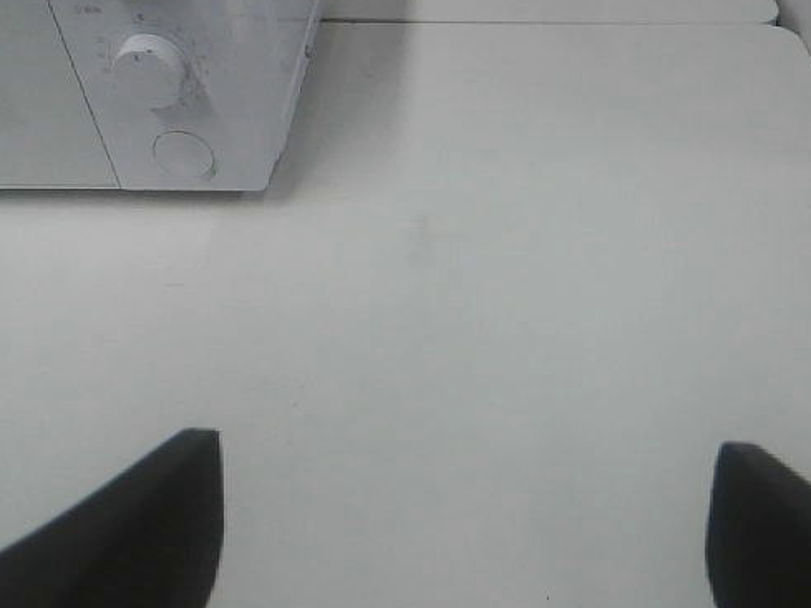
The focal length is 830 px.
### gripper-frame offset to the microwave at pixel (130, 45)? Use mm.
left by 176 / up by 29 / forward by 359

